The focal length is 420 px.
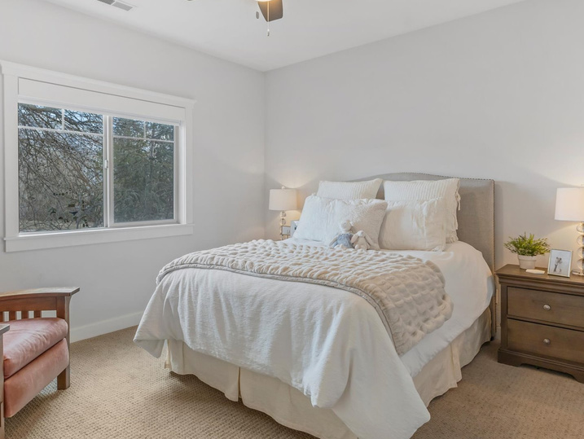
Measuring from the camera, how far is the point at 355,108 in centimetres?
424

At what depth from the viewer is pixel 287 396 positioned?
2.12 meters

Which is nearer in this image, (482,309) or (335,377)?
(335,377)

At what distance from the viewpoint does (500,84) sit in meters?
3.38

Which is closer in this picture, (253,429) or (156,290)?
(253,429)

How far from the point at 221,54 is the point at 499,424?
3.92 metres

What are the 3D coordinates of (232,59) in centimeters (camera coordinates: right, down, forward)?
(-66, -177, 447)

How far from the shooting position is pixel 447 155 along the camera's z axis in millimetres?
3668

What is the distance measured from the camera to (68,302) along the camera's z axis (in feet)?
8.35

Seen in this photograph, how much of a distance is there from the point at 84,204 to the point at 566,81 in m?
3.91

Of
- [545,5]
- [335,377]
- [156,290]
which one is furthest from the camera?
[545,5]

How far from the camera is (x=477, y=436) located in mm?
2125

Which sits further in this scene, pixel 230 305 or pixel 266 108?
pixel 266 108

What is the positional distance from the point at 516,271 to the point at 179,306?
91.1 inches

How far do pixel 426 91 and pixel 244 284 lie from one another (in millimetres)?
2600

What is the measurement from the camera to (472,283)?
2882mm

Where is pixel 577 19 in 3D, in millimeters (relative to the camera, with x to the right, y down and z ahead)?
(2051, -1451, 3024)

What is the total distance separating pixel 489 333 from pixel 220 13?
3340 mm

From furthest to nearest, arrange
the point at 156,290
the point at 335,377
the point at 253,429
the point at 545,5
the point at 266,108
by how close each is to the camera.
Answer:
the point at 266,108 > the point at 545,5 > the point at 156,290 > the point at 253,429 > the point at 335,377

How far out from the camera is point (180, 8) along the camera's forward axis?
10.4 feet

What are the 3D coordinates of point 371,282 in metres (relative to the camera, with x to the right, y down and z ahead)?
(0.37, 0.29, 2.00)

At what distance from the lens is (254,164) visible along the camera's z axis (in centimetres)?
492

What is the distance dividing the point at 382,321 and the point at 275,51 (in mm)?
3310
